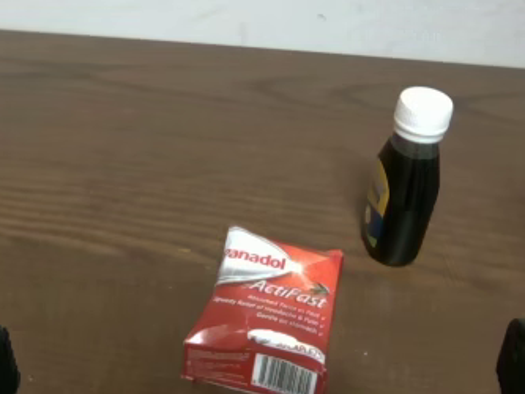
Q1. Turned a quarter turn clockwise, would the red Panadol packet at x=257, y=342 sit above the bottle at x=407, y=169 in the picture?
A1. yes

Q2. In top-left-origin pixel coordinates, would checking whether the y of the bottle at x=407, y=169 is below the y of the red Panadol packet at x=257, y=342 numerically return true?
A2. yes

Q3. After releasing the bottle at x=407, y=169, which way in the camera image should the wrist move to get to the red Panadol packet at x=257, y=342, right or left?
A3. left

